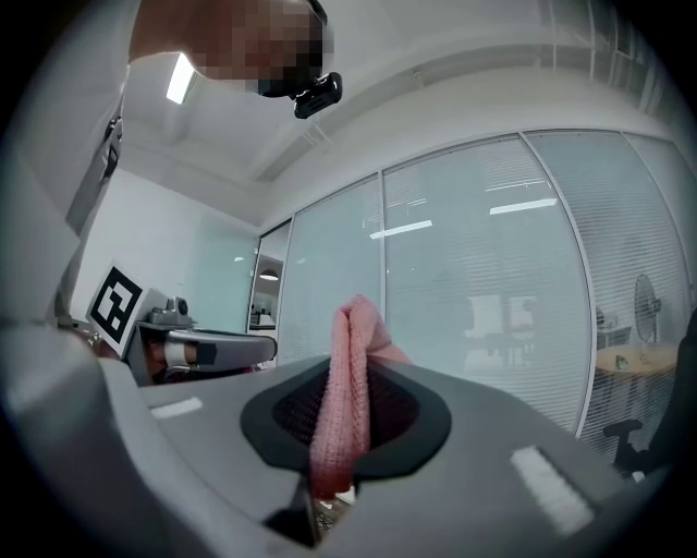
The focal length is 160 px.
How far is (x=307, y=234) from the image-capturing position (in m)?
1.64

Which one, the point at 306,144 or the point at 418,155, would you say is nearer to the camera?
the point at 418,155

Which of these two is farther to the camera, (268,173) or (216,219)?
(268,173)

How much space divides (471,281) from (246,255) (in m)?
2.82

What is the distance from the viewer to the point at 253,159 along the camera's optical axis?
7.447ft

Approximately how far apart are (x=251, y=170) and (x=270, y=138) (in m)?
0.75

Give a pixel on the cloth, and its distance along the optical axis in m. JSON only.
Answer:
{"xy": [350, 359], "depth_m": 0.098}

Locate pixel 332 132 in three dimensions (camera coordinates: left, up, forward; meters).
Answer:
(0.276, 2.076, 1.929)

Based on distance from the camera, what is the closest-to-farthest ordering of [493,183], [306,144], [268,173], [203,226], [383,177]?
[493,183]
[383,177]
[203,226]
[306,144]
[268,173]

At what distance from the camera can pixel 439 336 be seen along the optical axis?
0.74 m

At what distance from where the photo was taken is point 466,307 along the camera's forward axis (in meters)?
0.69

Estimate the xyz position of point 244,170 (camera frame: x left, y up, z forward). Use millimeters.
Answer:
(1966, 1936, 2404)

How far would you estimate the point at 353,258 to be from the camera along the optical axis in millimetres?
1191

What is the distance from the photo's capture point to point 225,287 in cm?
204.8

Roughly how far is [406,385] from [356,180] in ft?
5.23

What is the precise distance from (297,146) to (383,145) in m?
1.62

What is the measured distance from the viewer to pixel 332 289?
1.25 meters

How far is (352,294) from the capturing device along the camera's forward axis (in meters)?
1.12
